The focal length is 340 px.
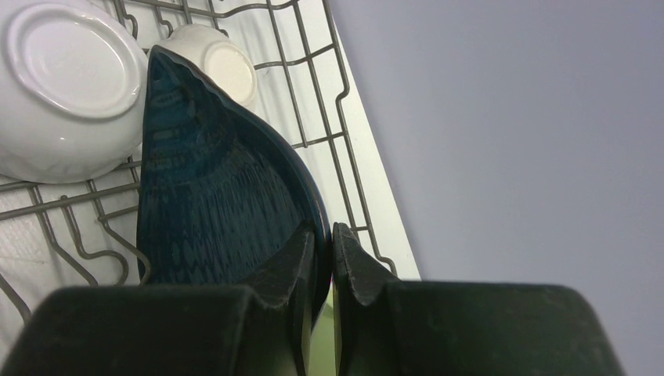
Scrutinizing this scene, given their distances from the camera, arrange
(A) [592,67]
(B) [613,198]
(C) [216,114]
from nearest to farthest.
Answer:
(C) [216,114], (A) [592,67], (B) [613,198]

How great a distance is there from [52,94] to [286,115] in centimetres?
24.4

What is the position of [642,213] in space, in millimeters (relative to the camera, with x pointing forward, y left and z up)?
(407, -379, -32)

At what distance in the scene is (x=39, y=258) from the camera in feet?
0.638

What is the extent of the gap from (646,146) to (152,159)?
19.66 inches

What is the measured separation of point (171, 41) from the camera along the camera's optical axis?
0.246 meters

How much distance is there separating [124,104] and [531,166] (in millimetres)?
467

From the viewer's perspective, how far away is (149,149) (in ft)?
0.655

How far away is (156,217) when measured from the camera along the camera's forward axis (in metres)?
0.205

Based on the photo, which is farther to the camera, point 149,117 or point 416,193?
point 416,193

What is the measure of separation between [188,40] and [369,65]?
32.4 centimetres

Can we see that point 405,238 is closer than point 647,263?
No

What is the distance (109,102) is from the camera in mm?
180

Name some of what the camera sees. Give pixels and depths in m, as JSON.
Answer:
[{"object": "plain white bowl", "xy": [71, 87], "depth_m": 0.166}, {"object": "dark blue dish", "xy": [211, 204], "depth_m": 0.183}, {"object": "small cream-based dish", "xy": [215, 66], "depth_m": 0.255}]

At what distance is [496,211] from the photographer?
500 millimetres

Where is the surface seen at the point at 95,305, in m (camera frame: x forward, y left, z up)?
(0.032, 0.022, -0.011)

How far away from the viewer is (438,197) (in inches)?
21.28

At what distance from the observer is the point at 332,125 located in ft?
1.509
